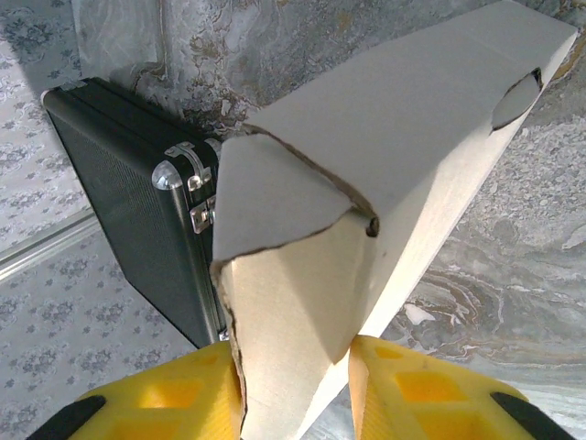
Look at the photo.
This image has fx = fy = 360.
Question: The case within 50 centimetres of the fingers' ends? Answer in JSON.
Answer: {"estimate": true}

